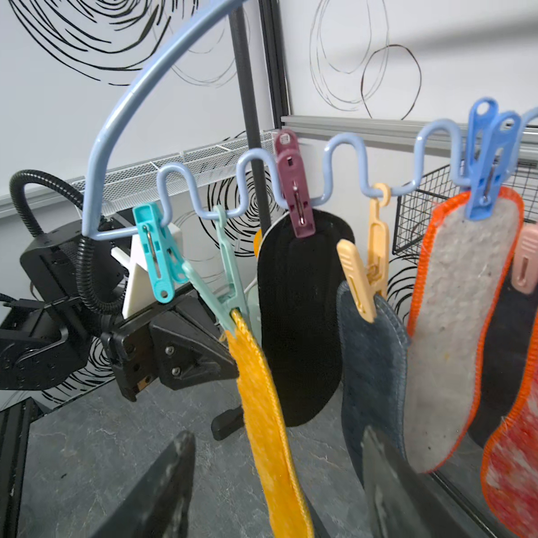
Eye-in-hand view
From the viewpoint of this photo, the empty teal peg at (154,252) is 0.185 m away.
Aiming the end effector at the empty teal peg at (154,252) requires, in the camera image, a move up.
With respect to the gripper tips, the lateral displacement of the empty teal peg at (154,252) is 0.078 m left.
